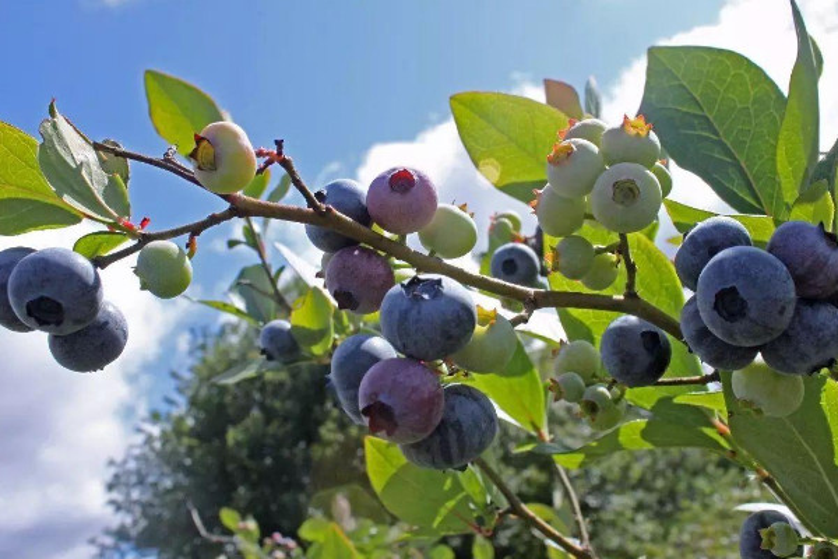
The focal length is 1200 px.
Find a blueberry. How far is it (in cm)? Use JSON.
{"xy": [746, 296], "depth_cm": 15.6}
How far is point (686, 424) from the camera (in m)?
0.218
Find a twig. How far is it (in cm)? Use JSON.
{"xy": [168, 235], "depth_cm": 17.9}
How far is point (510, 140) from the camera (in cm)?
22.6
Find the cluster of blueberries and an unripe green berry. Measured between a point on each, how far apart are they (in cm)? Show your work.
Cluster of blueberries: at (594, 193), depth ≈ 18.8 cm
Unripe green berry: at (626, 197), depth ≈ 18.5 cm
Offset across the image ≈ 0.5 cm
Depth offset = 18.8 - 18.5 = 0.3 cm
Straight-line distance = √(offset across the image² + depth offset²) = √(0.5² + 0.3²) = 0.6 cm
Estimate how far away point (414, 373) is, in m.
0.164
